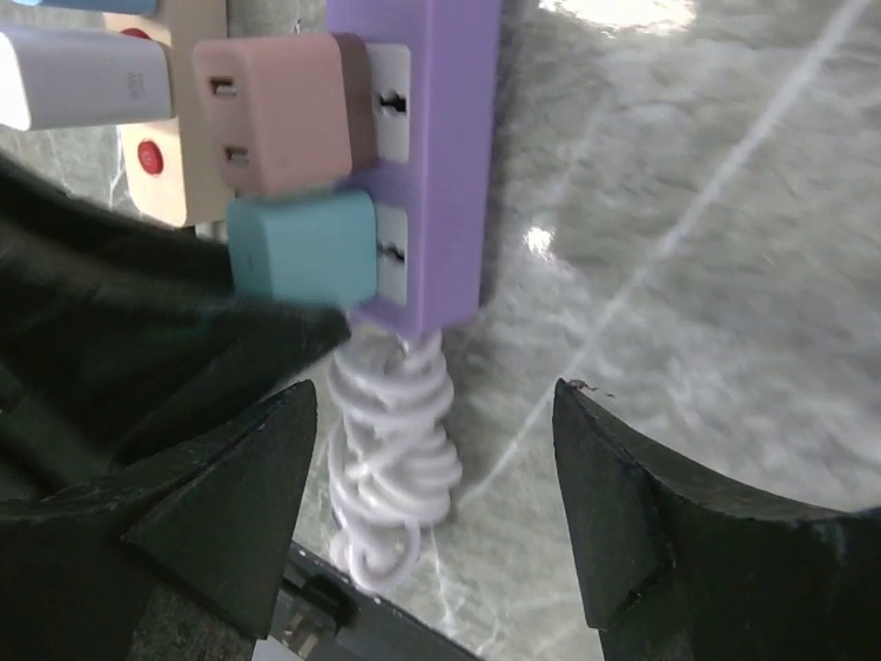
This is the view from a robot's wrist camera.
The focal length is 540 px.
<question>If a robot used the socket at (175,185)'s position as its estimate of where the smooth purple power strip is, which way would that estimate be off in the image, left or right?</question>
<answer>Left.</answer>
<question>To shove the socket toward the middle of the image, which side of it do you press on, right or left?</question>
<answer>Left.</answer>
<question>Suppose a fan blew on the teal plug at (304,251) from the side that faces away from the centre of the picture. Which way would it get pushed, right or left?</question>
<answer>Right.</answer>
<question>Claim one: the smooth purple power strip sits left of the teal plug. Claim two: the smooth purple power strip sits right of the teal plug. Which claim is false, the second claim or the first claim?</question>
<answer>The first claim.</answer>
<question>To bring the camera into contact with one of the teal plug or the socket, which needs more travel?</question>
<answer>The socket.</answer>
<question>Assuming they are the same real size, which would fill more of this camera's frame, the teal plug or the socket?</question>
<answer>The teal plug.</answer>
